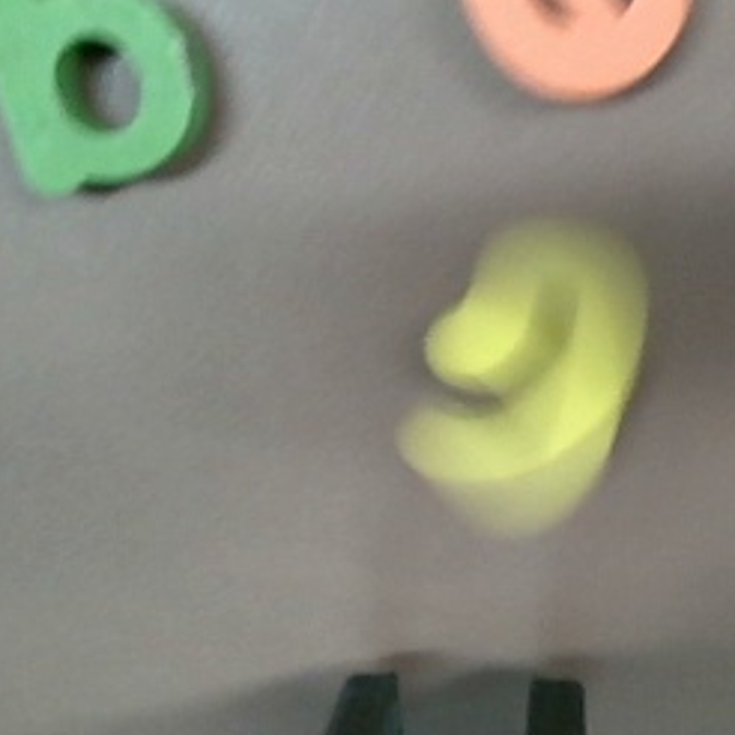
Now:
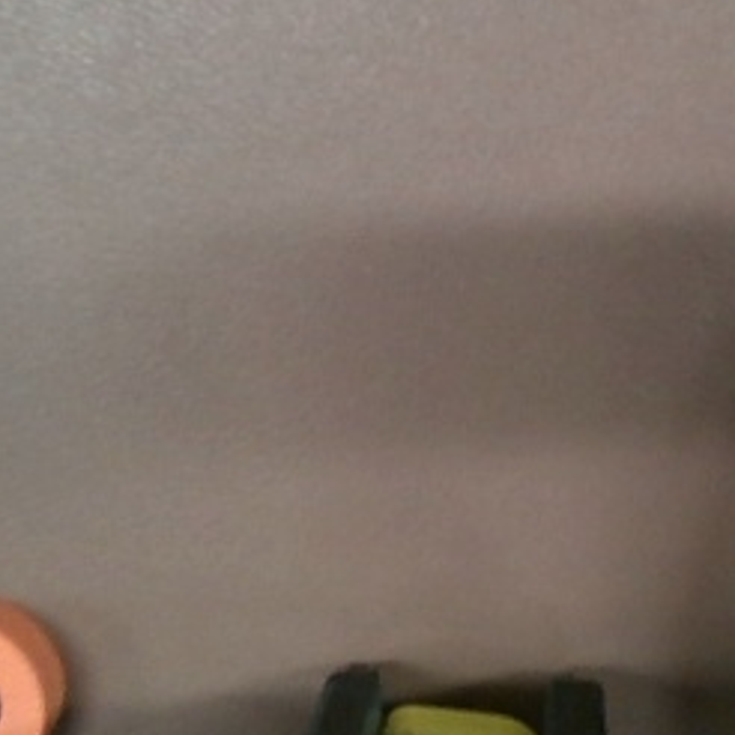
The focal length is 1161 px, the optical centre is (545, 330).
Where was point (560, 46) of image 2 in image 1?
out of view
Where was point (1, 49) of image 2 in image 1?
out of view
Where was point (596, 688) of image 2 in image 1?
on the gripper
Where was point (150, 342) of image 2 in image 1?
out of view
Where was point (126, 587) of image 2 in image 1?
out of view
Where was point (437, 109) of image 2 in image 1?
out of view
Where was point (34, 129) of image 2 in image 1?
out of view
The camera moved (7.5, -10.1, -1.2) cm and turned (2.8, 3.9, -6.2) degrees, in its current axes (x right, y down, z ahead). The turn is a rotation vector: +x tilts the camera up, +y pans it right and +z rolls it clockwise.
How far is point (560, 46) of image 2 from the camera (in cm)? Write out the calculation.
Same point in image 1: out of view, so can't triangulate
Estimated depth: about 14.6 cm
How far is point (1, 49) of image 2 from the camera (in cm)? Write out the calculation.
Same point in image 1: out of view, so can't triangulate
Estimated depth: about 14.4 cm
